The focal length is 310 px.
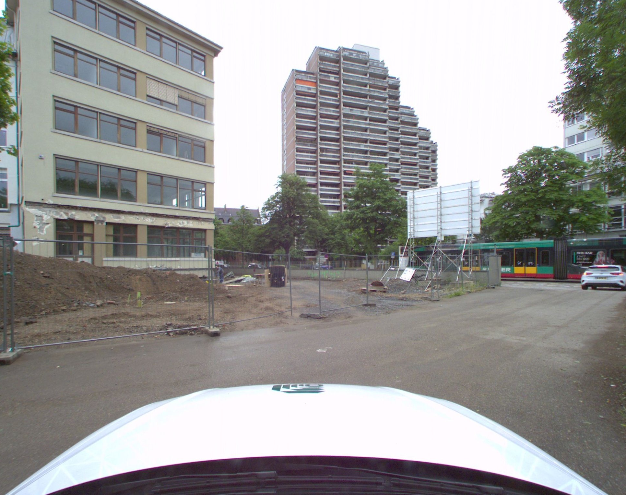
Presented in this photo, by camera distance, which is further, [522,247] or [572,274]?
[522,247]

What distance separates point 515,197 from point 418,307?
30.4 meters

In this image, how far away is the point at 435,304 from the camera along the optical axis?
1276 centimetres

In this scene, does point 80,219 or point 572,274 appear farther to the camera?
point 572,274

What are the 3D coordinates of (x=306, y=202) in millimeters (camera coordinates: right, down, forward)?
(-973, -5462, 39521)

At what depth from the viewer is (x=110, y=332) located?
6.96 m

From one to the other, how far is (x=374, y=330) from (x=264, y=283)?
747 inches

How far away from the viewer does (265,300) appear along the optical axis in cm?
1363

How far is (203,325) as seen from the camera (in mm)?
7784

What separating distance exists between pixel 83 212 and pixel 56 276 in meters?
12.3

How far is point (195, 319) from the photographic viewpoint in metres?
8.63

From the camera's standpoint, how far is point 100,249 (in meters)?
21.7

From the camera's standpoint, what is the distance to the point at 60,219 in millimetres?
20075

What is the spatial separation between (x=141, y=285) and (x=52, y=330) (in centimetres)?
750

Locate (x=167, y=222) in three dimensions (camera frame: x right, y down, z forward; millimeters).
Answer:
(-12050, -2043, 25246)

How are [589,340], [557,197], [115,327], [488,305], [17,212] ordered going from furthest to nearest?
[557,197] → [17,212] → [488,305] → [115,327] → [589,340]

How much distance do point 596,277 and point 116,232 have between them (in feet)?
115

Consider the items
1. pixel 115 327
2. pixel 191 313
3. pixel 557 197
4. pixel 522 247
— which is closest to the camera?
pixel 115 327

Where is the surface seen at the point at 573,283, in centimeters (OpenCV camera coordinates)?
(1907, 268, 2444)

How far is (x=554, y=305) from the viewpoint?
11.7m

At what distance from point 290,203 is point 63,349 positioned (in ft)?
116

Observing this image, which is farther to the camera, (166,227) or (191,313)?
(166,227)

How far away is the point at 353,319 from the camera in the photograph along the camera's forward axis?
29.6 feet
